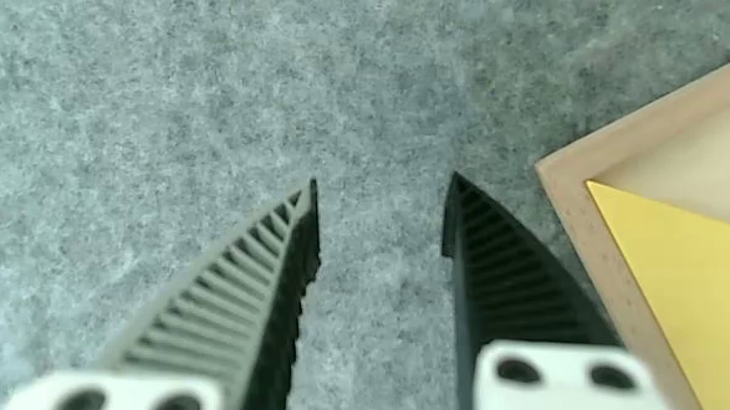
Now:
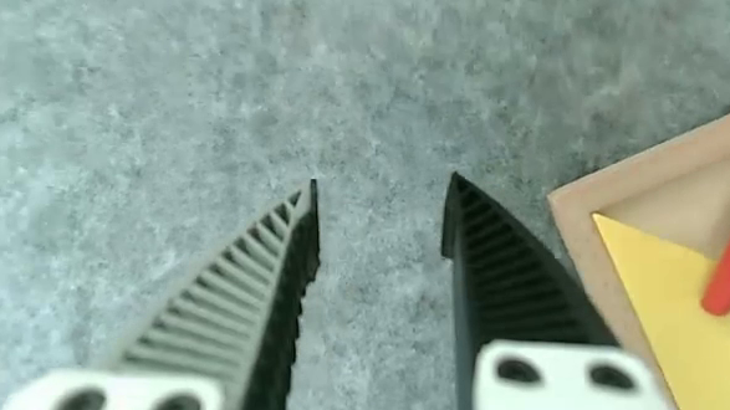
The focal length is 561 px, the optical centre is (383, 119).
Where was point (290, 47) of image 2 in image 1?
[241, 22]
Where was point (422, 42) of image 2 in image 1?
[386, 5]
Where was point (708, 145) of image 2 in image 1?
[710, 96]
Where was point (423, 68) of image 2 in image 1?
[389, 33]
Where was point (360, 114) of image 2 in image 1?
[324, 89]
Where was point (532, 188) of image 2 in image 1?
[518, 156]
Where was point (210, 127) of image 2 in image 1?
[162, 114]
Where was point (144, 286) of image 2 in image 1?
[104, 290]
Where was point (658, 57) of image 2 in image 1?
[649, 3]
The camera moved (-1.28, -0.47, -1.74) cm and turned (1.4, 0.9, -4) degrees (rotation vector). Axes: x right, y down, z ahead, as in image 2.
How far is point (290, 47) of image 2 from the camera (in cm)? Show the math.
Match in image 1: (241, 22)
Lens distortion: small
With the camera's turn undone = (241, 22) rotated by (-1.4, -0.9, 4) degrees = (239, 26)
Disparity in x = 239 - 290 = -51 px
Pixels from centre = 239 - 383 = -144 px
Depth = (focal length * move right - pixels from centre * move ahead) / disparity = (561 * (-1.28) - (-144) * (-1.74)) / (-51) = (-718.08 - 250.56) / (-51) = -968.64 / (-51) = 19.0 cm
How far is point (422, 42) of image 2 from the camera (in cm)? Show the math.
Match in image 1: (386, 5)
Lens distortion: small
With the camera's turn undone = (386, 5) rotated by (-1.4, -0.9, 4) degrees = (385, 19)
Disparity in x = 385 - 422 = -37 px
Pixels from centre = 385 - 383 = 2 px
Depth = (focal length * move right - pixels from centre * move ahead) / disparity = (561 * (-1.28) - 2 * (-1.74)) / (-37) = (-718.08 - (-3.48)) / (-37) = -714.6 / (-37) = 19.3 cm
